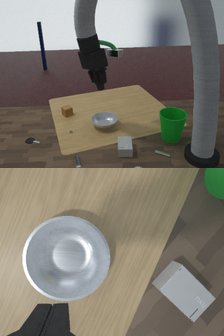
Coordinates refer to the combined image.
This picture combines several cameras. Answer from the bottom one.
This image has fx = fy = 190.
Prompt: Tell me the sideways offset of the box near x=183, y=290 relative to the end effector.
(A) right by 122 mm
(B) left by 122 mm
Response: A

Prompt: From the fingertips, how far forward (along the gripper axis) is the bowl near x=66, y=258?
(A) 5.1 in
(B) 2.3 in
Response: A

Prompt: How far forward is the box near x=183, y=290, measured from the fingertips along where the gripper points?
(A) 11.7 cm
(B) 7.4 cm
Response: A

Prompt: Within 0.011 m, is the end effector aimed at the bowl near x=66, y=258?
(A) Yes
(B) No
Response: B

